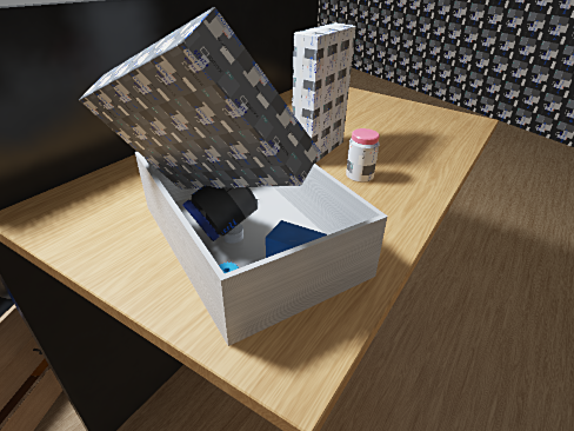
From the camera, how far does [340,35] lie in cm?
85.2

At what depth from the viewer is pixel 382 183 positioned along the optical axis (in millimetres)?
881

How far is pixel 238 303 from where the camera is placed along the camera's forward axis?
0.480 meters

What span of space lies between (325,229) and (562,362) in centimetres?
141.8

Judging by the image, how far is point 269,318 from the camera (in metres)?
0.530

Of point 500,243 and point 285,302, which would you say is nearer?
point 285,302

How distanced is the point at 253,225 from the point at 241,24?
70.6 centimetres

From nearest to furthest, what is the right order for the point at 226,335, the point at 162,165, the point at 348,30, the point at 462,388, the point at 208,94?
the point at 208,94 < the point at 226,335 < the point at 162,165 < the point at 348,30 < the point at 462,388

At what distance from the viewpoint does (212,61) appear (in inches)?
15.55

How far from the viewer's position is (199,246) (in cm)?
49.4

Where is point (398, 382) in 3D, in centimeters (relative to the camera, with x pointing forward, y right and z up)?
(141.5, 41.7, -62.5)

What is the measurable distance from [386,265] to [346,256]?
12.9 centimetres

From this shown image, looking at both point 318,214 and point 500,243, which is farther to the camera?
point 500,243

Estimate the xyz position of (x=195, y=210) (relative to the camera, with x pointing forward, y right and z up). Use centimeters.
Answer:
(61.8, -14.3, 0.8)

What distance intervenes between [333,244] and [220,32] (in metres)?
0.287

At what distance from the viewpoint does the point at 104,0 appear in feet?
2.634

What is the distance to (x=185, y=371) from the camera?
145.3cm

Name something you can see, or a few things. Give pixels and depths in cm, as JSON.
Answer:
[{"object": "box", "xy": [204, 112], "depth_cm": 45.5}, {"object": "jar", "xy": [362, 154], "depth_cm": 83.6}]
